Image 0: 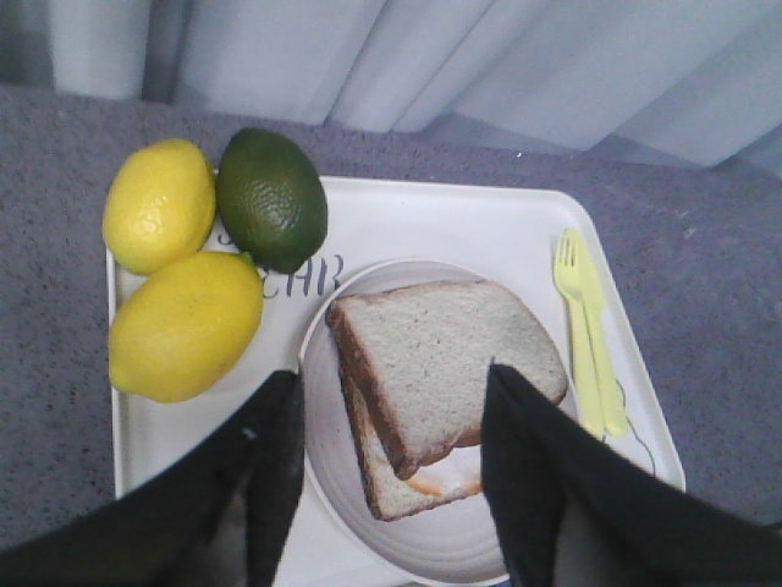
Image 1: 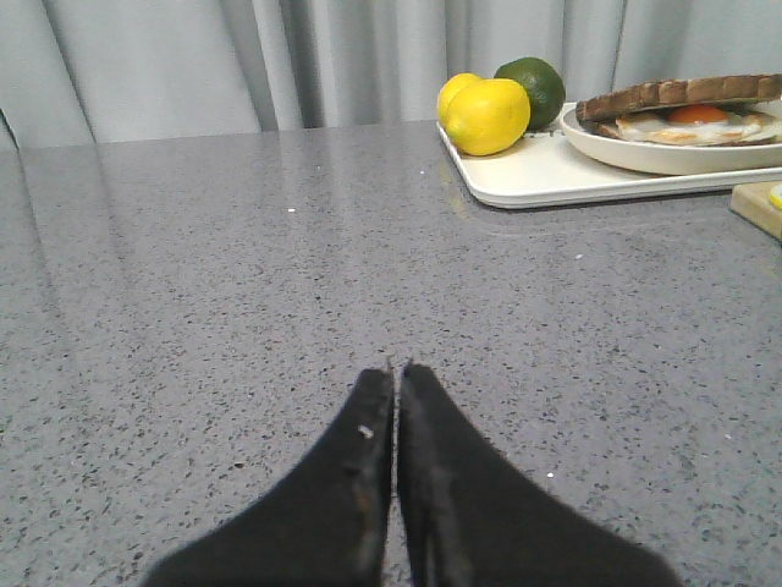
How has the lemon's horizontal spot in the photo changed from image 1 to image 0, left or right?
Left.

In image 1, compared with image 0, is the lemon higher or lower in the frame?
Higher.

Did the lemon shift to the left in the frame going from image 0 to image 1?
No.

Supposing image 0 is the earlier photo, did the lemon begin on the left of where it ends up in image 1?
Yes.

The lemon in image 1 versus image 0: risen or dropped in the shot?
Risen.

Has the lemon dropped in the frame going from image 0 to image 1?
No.

